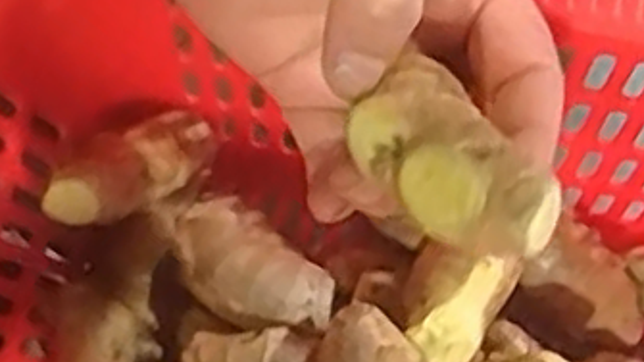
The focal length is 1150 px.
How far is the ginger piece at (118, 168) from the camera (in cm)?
39.1
